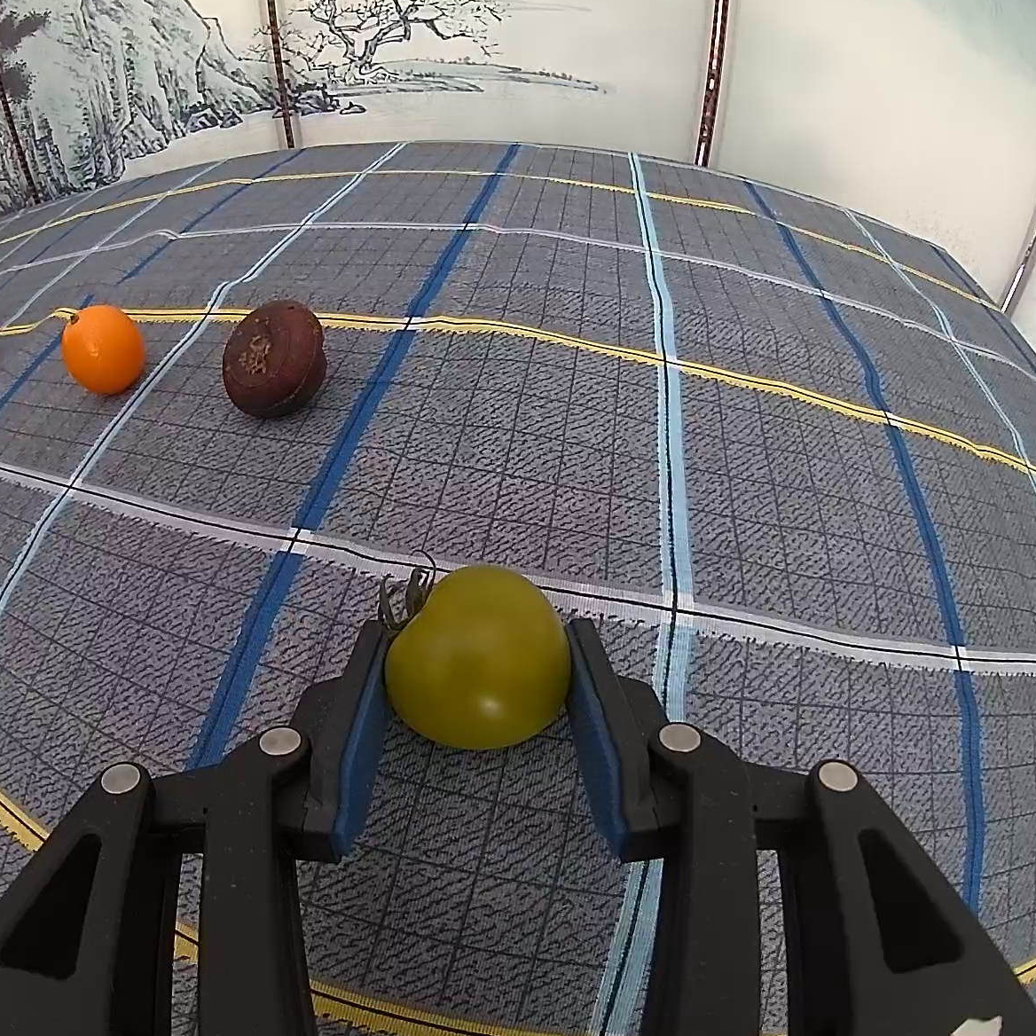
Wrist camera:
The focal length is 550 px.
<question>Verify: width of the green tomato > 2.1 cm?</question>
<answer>Yes.</answer>
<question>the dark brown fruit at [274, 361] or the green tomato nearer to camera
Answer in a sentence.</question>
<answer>The nearer one is the green tomato.</answer>
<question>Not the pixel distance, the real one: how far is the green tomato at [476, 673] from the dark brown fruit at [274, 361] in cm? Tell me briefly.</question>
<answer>Somewhere around 12.4 cm.</answer>
